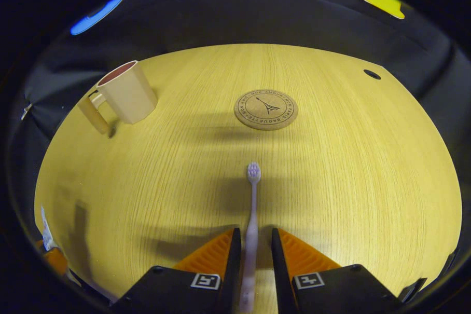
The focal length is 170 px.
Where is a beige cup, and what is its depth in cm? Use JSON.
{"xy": [122, 86], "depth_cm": 15.5}
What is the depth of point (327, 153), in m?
0.186
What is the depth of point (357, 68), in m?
0.321
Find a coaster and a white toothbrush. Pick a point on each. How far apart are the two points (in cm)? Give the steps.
Coaster: pixel (265, 108), depth ≈ 22.2 cm
White toothbrush: pixel (249, 255), depth ≈ 12.7 cm
Gap across the image ≈ 18.0 cm
Depth gap = 22.2 - 12.7 = 9.5 cm
Distance = sqrt(gap across the image^2 + depth gap^2) = sqrt(18.0^2 + 9.5^2) = 20.4 cm
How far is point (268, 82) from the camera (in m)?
0.260
